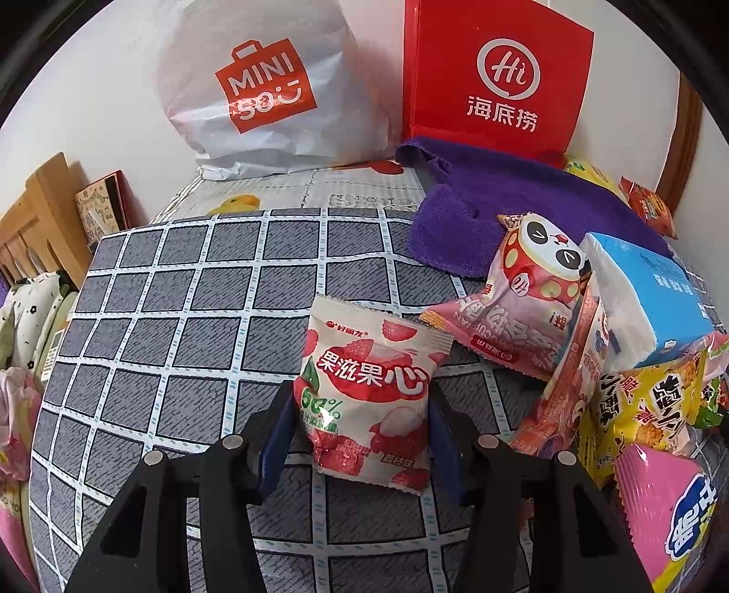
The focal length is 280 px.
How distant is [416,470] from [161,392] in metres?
0.13

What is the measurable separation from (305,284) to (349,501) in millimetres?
117

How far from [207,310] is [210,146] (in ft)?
0.73

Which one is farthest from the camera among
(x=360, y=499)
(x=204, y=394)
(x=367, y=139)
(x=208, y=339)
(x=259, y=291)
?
(x=367, y=139)

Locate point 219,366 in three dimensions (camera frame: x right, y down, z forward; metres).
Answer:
(-0.070, 0.025, 0.127)

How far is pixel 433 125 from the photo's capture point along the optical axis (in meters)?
0.27

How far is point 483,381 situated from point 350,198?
0.19 m

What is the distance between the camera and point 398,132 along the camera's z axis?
32.8 centimetres

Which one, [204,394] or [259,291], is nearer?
[204,394]

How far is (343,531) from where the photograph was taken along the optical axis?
0.272ft

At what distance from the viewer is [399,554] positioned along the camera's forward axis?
0.250ft

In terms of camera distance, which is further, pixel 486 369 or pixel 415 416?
pixel 486 369

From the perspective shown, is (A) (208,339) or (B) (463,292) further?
(B) (463,292)

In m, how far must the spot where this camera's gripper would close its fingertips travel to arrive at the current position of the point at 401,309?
0.05

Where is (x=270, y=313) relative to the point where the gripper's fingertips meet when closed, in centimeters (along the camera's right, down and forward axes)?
(-4.9, -3.7, 1.8)

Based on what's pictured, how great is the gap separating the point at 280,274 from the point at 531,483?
16.2 centimetres

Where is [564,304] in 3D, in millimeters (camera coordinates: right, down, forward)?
(90, -6, 99)

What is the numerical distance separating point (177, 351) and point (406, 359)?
0.12 meters

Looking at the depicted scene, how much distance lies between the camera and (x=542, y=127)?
23.8cm

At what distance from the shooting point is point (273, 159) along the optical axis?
0.881 feet

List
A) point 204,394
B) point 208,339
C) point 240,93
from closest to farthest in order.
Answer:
1. point 204,394
2. point 208,339
3. point 240,93

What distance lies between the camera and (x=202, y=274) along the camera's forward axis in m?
0.16

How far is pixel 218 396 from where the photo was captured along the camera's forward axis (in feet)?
0.38

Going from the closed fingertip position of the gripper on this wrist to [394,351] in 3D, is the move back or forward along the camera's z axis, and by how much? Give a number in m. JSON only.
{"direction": "back", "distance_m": 0.022}

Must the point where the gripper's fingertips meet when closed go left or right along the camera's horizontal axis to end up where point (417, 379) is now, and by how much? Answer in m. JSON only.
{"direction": "right", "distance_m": 0.022}

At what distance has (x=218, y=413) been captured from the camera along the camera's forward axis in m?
0.11

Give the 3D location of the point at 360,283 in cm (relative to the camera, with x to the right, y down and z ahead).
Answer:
(0.0, -1.9, 16.1)
